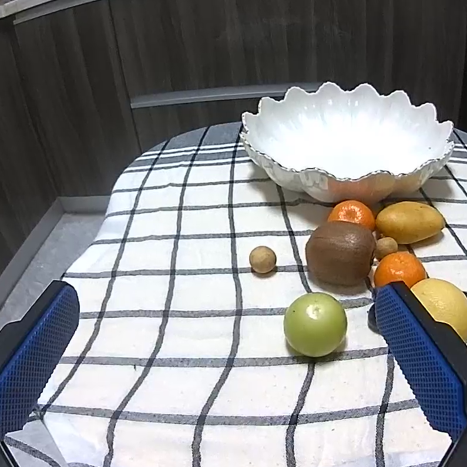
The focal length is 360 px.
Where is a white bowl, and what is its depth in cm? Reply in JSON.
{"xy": [331, 143], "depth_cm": 52.8}
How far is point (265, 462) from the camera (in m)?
0.18
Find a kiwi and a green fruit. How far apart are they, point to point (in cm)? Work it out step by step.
Kiwi: at (340, 249), depth ≈ 28.6 cm
Green fruit: at (314, 321), depth ≈ 23.1 cm
Difference in the image plane ≈ 5.2 cm
Depth difference = 28.6 − 23.1 = 5.5 cm
Distance = √(difference in the image plane² + depth difference²) = √(5.2² + 5.5²) = 7.6 cm
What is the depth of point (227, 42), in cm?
92.1
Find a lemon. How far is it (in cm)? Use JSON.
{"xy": [442, 296], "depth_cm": 21.4}
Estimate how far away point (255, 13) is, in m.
0.87
